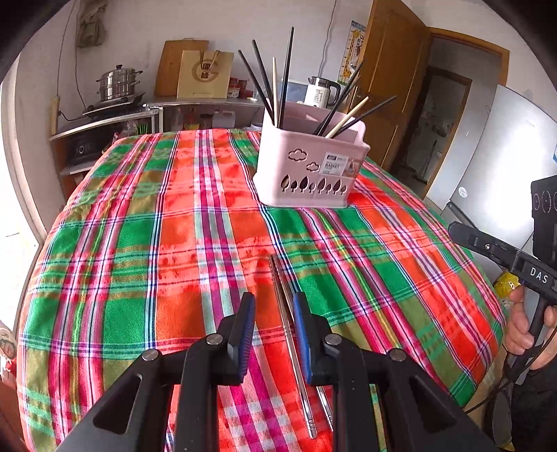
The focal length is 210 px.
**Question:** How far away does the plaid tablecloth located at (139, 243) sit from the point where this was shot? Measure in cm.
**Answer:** 20 cm

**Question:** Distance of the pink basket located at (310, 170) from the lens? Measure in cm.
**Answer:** 28 cm

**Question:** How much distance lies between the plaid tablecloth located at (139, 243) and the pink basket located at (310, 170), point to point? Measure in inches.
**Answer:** 9 in

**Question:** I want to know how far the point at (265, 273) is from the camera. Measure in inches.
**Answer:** 8 in

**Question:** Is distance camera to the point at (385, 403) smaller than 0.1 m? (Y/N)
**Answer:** Y

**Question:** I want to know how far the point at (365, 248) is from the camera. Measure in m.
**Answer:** 0.27 m

